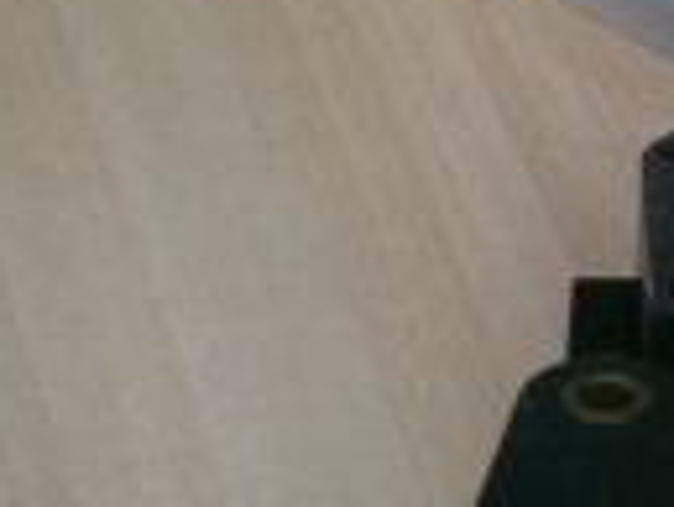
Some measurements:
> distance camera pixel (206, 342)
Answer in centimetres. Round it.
13 cm
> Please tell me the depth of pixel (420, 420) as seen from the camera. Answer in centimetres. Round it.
12 cm
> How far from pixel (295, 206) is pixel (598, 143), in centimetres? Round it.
3 cm
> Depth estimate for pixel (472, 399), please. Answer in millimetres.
116 mm
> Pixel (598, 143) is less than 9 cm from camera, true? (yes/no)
No
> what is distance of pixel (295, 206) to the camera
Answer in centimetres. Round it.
13 cm
